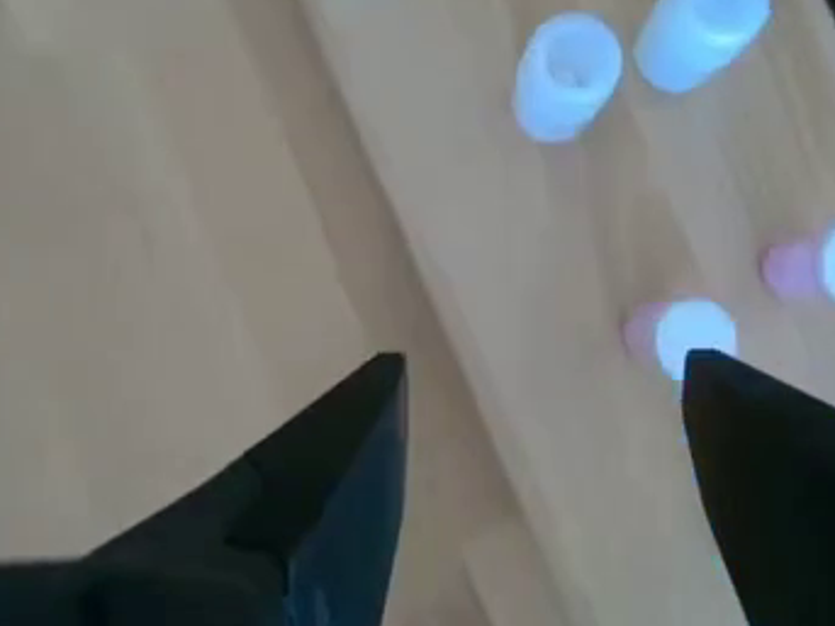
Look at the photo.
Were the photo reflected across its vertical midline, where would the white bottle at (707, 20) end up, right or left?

left

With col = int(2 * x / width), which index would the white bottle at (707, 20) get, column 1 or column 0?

column 1

